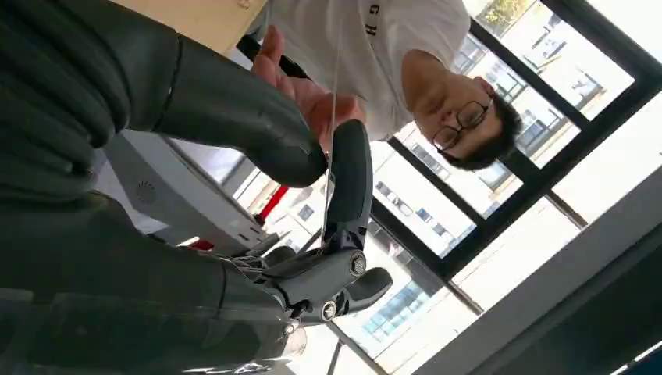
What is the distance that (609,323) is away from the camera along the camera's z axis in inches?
108.09

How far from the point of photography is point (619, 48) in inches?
110.46

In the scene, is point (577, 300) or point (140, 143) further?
point (577, 300)

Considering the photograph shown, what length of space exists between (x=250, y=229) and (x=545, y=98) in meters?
3.02

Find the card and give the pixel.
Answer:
[335,94]

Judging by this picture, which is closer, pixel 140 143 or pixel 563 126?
pixel 140 143

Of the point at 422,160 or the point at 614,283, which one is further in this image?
the point at 422,160

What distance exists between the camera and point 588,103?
118.28 inches

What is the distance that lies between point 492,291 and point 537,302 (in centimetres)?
69.2

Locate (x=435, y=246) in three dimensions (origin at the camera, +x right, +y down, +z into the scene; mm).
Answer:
(1117, 602, 3611)

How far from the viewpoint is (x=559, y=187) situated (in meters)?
3.21

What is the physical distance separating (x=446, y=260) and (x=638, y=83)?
224.8 centimetres

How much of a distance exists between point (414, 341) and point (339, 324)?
87.9cm

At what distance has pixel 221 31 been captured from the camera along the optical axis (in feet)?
2.04

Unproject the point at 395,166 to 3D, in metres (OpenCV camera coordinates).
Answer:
(0.687, -0.253, 3.645)

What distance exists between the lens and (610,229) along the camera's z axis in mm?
2642

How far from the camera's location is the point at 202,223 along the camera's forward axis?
132.0 centimetres

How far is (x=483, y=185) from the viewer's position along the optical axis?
11.149ft
